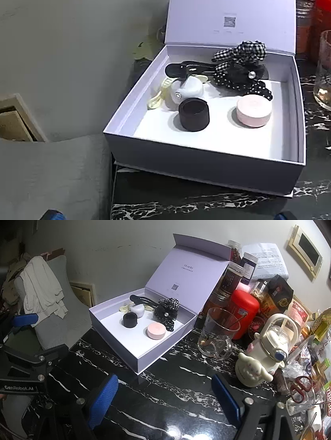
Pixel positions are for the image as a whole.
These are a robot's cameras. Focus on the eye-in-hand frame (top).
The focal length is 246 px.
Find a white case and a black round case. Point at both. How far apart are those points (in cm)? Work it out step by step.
White case: at (187, 90), depth ≈ 34.8 cm
Black round case: at (194, 114), depth ≈ 32.3 cm
Difference in the image plane ≈ 3.8 cm
Depth difference = 34.8 - 32.3 = 2.5 cm
Total distance = √(difference in the image plane² + depth difference²) = √(3.8² + 2.5²) = 4.5 cm
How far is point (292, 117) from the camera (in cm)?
31.0
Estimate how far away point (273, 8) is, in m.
0.343
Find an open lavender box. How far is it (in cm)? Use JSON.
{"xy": [202, 158], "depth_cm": 25.3}
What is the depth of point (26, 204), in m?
0.622
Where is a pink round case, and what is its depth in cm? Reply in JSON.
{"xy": [254, 111], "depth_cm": 32.0}
